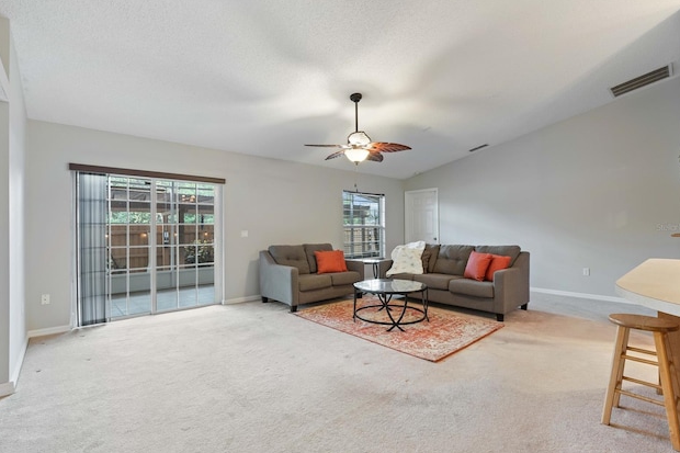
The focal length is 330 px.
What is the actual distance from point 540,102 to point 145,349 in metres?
5.65

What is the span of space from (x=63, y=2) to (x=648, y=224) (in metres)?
7.01

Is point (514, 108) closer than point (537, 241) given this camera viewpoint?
Yes

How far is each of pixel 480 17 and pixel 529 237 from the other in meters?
4.42

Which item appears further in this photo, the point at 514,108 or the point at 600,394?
the point at 514,108

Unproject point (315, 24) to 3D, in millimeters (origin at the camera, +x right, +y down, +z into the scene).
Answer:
(-194, -1591, 2603)

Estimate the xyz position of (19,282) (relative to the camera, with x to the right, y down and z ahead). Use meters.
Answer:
(-2.81, 0.49, 2.92)

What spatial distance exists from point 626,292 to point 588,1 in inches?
105

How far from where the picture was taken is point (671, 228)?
4574 mm

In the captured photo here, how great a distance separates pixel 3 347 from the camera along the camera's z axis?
2309 mm

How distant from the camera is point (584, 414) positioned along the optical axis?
1.99 meters

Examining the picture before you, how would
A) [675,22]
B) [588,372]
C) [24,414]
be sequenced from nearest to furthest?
1. [24,414]
2. [588,372]
3. [675,22]

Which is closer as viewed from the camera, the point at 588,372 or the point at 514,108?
the point at 588,372

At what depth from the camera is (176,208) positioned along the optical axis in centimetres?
472

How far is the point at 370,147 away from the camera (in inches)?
141

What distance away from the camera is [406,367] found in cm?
268

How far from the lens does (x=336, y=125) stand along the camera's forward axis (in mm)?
4613

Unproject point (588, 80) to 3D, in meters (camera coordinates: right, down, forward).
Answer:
(3.11, -1.83, 4.09)

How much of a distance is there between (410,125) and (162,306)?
14.4 feet

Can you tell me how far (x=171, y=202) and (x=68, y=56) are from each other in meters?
2.20

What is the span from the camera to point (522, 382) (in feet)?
7.91

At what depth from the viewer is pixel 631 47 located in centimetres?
341

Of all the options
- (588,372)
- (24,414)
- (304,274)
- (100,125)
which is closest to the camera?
(24,414)
